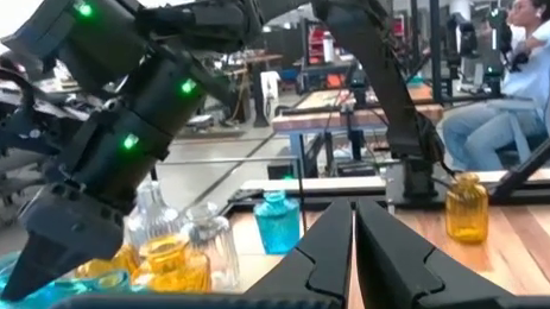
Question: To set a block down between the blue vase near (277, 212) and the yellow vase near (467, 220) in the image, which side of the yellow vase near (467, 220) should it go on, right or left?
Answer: Left

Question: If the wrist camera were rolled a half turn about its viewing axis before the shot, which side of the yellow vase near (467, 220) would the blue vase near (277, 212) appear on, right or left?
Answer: Right

